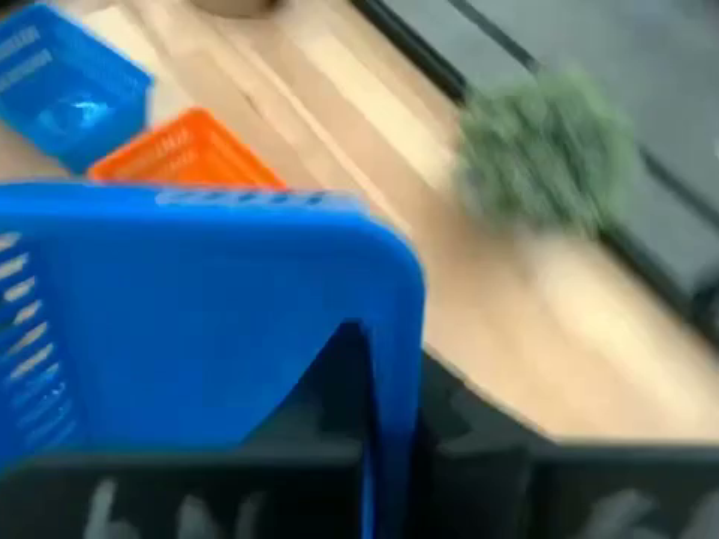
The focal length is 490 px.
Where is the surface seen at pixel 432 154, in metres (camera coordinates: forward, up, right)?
(0.542, 0.126, 0.079)

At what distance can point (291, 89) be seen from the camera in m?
0.557

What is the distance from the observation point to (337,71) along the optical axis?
58.3cm

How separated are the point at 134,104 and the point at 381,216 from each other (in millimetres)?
262

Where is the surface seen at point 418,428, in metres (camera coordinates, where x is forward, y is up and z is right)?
(0.069, -0.022, 0.008)

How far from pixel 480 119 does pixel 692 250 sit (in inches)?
58.77

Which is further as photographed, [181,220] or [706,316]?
[706,316]

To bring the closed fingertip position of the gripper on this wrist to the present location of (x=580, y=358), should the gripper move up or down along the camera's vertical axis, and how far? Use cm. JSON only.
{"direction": "down", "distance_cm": 6.2}

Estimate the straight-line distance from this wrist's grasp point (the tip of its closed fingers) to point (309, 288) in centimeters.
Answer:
3.4

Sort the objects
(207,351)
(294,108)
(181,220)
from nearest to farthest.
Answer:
(181,220)
(207,351)
(294,108)

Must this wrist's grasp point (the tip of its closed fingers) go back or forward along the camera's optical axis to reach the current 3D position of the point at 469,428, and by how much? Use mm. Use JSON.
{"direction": "back", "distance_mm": 45}

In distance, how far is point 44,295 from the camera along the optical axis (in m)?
0.145

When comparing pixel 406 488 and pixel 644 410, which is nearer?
pixel 406 488

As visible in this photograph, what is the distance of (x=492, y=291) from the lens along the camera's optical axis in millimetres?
472

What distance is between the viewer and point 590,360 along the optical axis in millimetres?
456

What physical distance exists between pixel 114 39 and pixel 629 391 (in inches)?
26.04

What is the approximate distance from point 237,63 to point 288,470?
0.604 metres

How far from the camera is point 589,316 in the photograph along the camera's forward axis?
47.7 cm

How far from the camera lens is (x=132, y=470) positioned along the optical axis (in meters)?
0.032

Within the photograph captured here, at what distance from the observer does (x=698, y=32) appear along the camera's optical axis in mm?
2013

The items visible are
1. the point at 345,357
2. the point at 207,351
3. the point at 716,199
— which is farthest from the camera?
the point at 716,199

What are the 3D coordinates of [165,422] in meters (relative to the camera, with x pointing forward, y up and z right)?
(0.157, -0.051, -0.065)

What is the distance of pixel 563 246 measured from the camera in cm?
51.1

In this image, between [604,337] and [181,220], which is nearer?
[181,220]

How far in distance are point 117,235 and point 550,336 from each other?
454 mm

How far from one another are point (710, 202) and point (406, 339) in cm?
201.7

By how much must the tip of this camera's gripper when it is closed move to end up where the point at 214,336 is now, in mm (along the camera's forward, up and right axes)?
(35, -1, -47)
